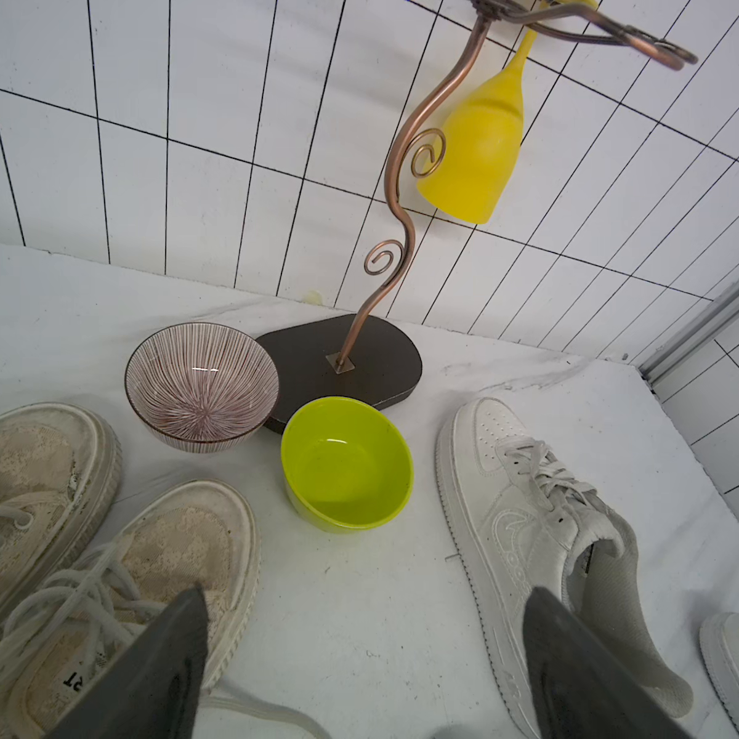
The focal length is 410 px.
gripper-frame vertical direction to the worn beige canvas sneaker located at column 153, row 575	Down
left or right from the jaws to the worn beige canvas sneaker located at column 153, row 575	Left
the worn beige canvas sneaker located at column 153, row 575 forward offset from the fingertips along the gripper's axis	4 in
